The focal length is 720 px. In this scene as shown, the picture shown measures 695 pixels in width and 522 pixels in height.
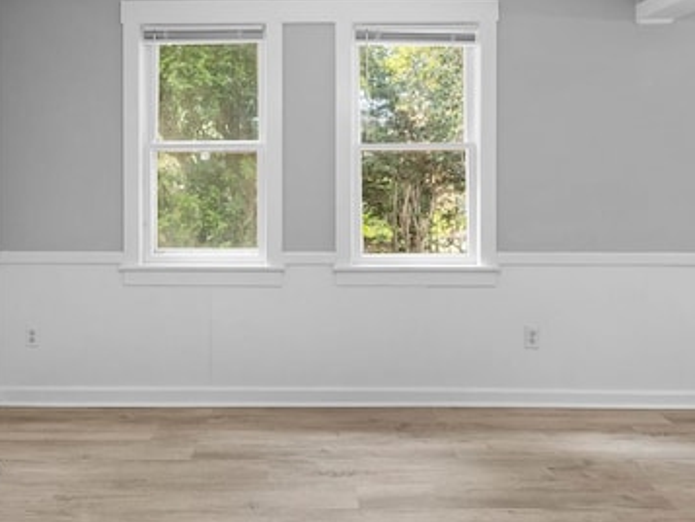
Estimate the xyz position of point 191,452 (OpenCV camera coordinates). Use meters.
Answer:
(-0.75, 0.91, 3.45)

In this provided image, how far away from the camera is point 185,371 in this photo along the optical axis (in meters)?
4.20

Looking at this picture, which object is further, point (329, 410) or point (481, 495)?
point (329, 410)

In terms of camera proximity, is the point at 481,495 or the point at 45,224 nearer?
the point at 481,495

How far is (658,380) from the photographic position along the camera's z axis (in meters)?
4.33

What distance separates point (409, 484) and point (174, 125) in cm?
241

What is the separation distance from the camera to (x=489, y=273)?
423 centimetres

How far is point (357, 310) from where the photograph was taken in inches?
166

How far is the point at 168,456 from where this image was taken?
11.1 feet

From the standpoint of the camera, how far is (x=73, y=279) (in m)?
4.15

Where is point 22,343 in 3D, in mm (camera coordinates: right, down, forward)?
(-1914, 485, 4163)

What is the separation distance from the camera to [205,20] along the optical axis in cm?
404

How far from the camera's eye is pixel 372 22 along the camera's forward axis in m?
4.10

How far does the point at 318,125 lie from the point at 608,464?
2294mm

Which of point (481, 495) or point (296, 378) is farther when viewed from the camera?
point (296, 378)

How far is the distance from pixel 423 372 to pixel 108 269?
1.94 meters

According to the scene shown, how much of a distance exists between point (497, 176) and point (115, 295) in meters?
2.33

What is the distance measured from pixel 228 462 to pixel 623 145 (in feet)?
9.21

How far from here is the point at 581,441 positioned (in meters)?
3.71

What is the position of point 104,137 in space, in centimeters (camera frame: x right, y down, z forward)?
(-142, -72, 408)

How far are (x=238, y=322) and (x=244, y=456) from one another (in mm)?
971
